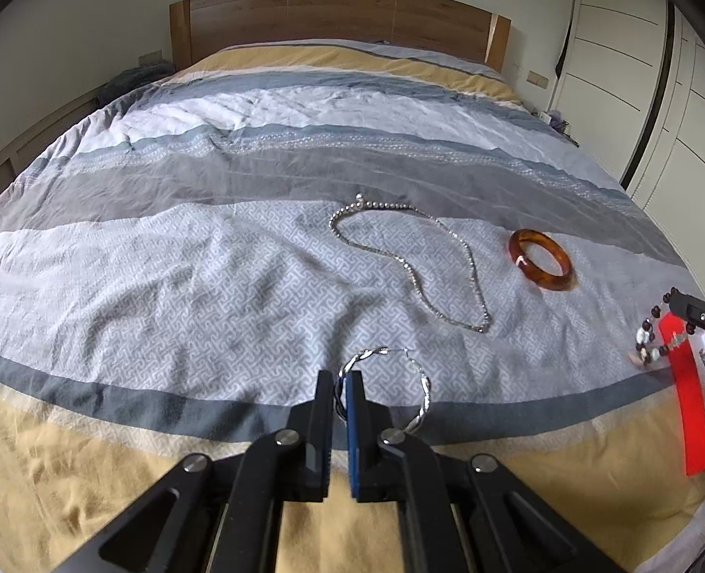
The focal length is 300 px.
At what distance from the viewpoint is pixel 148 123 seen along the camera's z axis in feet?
1.530

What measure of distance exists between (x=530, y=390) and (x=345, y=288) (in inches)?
5.68

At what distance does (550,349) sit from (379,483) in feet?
0.635

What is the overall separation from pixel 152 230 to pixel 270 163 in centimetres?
15.5

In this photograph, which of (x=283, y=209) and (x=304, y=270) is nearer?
(x=304, y=270)

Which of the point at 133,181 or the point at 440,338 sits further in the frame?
the point at 133,181

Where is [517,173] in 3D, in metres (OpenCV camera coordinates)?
(0.258, -0.178, 0.390)

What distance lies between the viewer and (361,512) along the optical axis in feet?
0.361

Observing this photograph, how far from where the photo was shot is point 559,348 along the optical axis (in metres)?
0.188

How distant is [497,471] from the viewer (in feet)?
0.183

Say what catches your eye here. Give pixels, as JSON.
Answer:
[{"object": "silver chain necklace", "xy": [416, 270]}, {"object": "twisted silver bangle", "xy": [421, 397]}, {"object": "amber bangle", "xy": [540, 260]}]

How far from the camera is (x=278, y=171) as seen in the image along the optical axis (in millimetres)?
302

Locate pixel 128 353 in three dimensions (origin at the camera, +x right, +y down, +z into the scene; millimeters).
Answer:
(-142, 41, 146)

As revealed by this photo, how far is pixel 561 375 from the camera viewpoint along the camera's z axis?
0.174 meters

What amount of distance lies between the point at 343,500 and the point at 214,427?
75mm

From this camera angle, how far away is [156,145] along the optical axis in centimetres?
37.0

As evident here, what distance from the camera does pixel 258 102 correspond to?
0.531 metres

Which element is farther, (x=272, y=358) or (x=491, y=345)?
(x=491, y=345)
